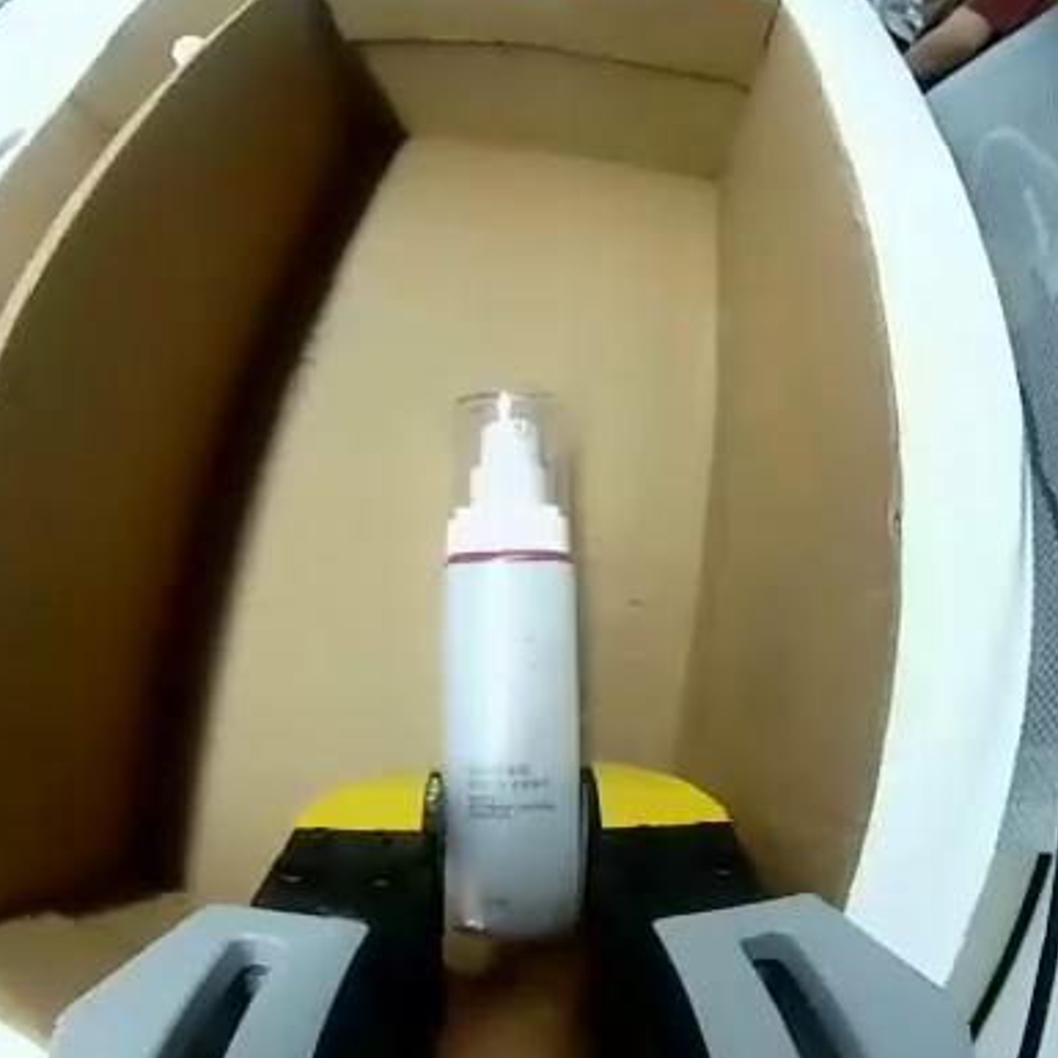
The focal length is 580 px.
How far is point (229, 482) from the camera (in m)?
0.16
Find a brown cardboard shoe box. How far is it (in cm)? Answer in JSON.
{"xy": [443, 177], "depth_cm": 19.1}
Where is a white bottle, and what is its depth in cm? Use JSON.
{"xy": [515, 836], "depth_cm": 10.1}
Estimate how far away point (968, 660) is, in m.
0.15
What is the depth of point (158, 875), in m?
0.13
